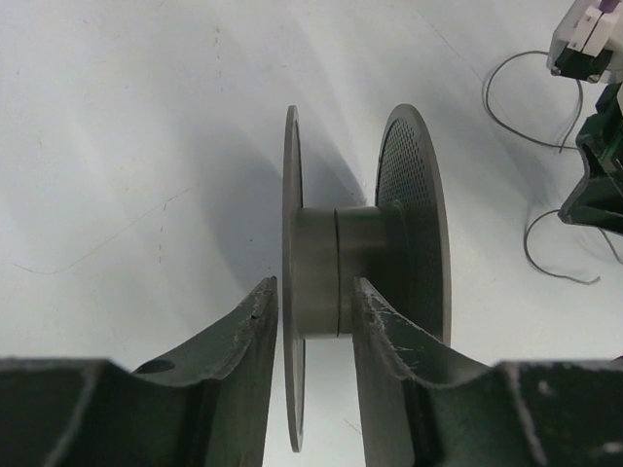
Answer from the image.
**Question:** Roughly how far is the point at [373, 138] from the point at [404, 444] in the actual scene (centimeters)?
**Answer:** roughly 32.9 cm

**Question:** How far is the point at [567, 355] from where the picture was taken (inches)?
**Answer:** roughly 13.8 in

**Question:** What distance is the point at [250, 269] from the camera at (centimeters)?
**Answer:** roughly 36.3 cm

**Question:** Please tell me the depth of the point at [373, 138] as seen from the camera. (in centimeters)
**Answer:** roughly 37.2 cm

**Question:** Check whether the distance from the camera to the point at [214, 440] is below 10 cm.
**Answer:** yep

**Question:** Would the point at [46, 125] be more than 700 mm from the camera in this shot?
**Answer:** nope

